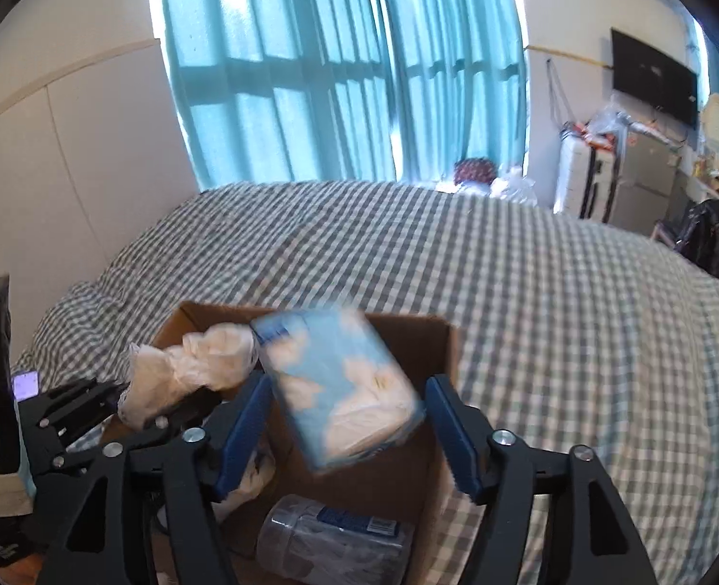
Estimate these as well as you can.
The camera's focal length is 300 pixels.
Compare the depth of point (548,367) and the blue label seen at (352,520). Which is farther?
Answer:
The farther one is point (548,367).
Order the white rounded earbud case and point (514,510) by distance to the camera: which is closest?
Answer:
I don't see the white rounded earbud case anywhere in the frame.
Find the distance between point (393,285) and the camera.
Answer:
Point (393,285) sits about 13 inches away.
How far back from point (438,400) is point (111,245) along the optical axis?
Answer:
Depth difference is 16 inches.
